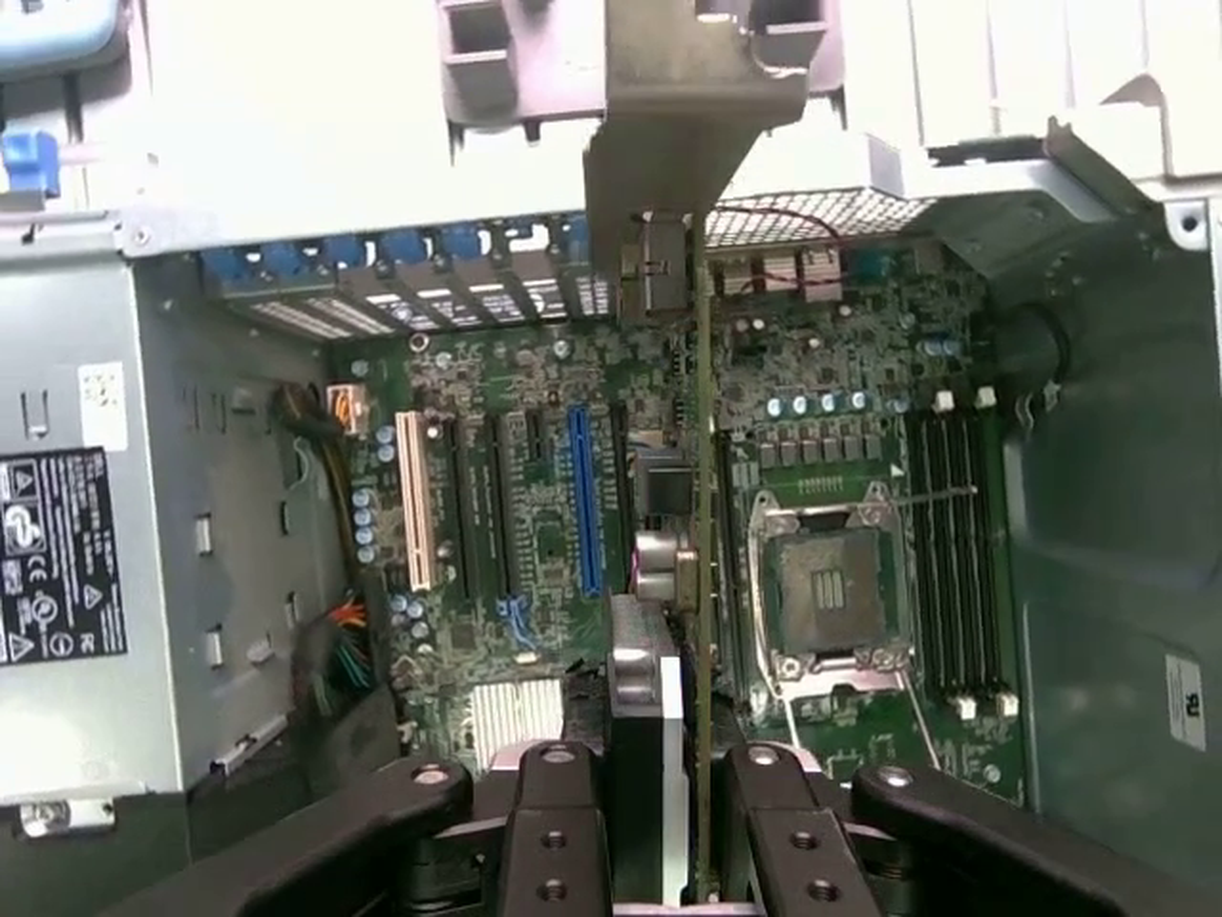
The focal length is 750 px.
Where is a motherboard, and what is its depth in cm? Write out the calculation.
Position in the image: (524, 457)
Edge pixels: (365, 564), (1003, 519)
Apparent size = sqrt((1003 - 365)^2 + (564 - 519)^2) = 640 px
Actual size ≈ 31.6 cm
Depth = focal length * actual size / apparent size = 750 * 31.6 / 640 = 37.0 cm
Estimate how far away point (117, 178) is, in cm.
39.2
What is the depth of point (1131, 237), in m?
0.249
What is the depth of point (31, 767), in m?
0.228
